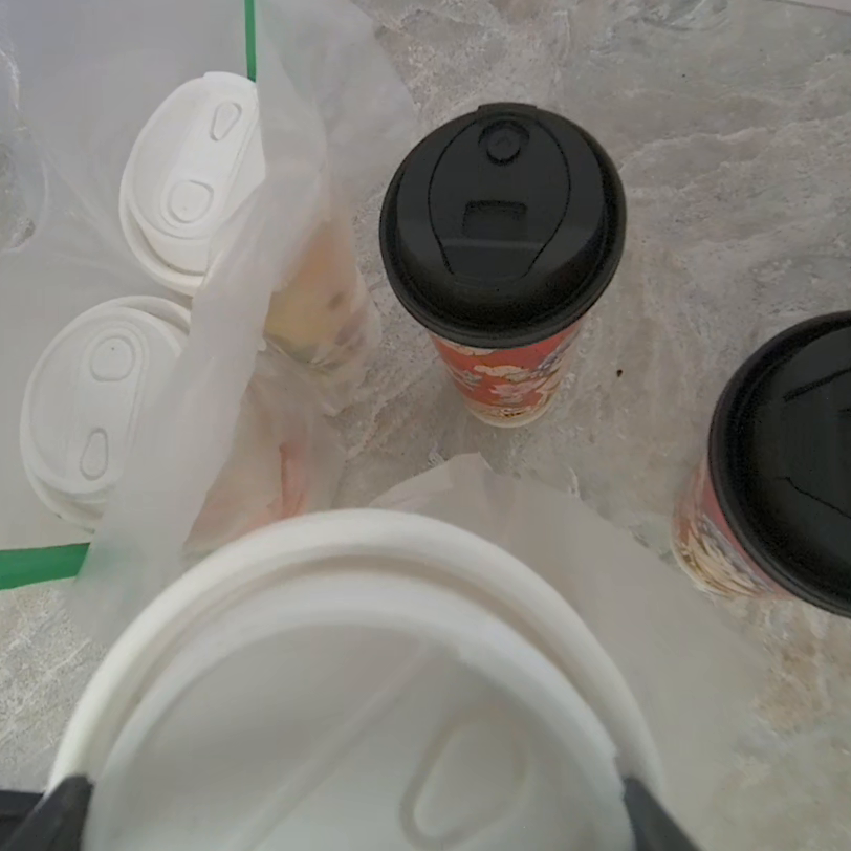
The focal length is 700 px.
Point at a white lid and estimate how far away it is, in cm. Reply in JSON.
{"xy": [197, 155], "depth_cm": 28.7}
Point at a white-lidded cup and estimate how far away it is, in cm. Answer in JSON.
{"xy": [358, 736], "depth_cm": 9.0}
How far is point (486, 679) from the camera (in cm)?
8.9
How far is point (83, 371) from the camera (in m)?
0.273
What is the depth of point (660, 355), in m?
0.408
